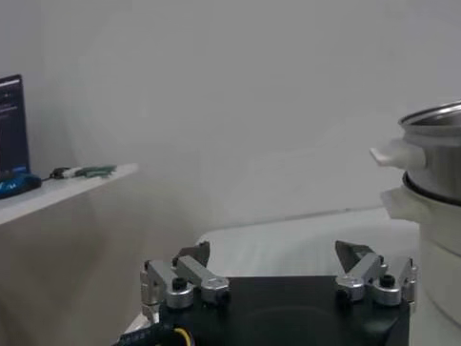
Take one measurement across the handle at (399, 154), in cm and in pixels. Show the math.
Physical size ≈ 5.7 cm
Endpoints: (370, 154), (424, 154)
Size in pixels = 424 - 370 = 54 px
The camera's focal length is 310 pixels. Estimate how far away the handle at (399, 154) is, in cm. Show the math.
Distance from the camera = focal length · physical size / size in pixels = 310 · 5.7 / 54 = 32.7 cm
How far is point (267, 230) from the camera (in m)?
0.719
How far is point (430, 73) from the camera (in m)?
0.634
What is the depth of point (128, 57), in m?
0.723
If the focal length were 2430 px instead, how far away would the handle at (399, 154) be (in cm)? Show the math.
Distance from the camera = focal length · physical size / size in pixels = 2430 · 5.7 / 54 = 256.5 cm
